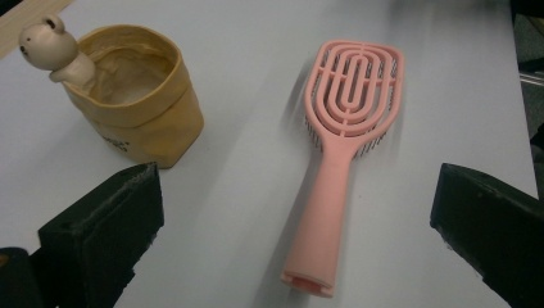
Compared with the pink hairbrush, does the handle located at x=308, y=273 need the focus ring turned more toward minimum focus?
yes
With +z pointing forward from the camera, does the handle have the lesser z coordinate compared with the pink hairbrush?
yes
If this picture were projected onto a translucent screen, which side would the pink hairbrush be on for someone watching from behind it: right or left?
left
